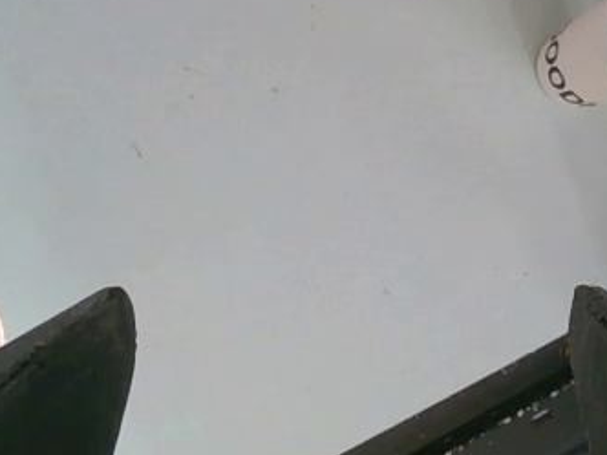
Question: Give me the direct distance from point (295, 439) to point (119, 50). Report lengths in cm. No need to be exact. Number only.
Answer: 28

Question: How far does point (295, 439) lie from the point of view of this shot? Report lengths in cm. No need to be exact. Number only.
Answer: 53

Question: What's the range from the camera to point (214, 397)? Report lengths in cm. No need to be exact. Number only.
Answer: 51

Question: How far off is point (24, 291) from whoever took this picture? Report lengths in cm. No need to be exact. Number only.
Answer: 48

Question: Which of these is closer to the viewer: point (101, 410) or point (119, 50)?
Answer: point (101, 410)

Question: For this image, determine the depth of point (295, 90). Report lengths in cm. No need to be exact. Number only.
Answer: 56

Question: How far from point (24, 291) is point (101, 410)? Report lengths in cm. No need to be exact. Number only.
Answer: 38

